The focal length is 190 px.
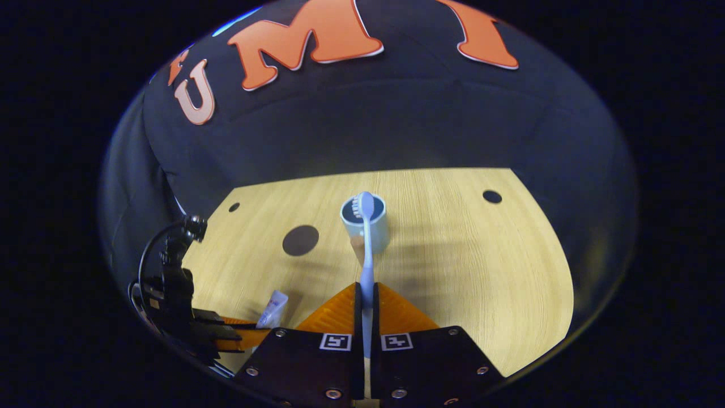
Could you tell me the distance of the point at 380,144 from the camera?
1.528ft

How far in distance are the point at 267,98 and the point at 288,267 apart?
49.6 centimetres

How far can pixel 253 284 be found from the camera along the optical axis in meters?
0.32

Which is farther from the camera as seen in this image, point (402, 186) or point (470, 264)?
point (402, 186)

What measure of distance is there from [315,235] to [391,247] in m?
0.18

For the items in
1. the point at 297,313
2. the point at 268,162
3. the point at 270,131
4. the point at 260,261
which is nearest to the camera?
the point at 297,313

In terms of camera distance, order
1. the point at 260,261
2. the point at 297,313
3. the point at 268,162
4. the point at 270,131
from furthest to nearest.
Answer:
the point at 268,162 → the point at 270,131 → the point at 260,261 → the point at 297,313

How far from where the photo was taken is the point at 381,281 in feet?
0.96

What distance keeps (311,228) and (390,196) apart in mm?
217

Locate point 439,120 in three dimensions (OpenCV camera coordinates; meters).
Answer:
(0.189, -0.248, 0.374)

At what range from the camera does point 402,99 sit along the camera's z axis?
1.136 feet

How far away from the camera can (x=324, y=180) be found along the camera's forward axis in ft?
1.88

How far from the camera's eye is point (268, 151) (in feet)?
1.72

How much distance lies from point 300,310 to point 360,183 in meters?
0.40

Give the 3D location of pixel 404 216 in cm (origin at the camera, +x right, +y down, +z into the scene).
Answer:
(9.1, 2.1, 39.5)

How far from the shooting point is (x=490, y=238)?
298mm

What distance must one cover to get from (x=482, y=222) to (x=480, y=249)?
0.245ft

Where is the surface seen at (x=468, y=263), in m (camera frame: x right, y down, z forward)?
(0.190, 0.112, 0.276)

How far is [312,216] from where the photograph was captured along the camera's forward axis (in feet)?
1.50

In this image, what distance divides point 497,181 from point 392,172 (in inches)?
12.45

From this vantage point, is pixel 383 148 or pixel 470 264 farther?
pixel 383 148

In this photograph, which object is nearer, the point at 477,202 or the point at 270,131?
the point at 477,202

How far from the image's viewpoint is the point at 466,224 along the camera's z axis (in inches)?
13.40
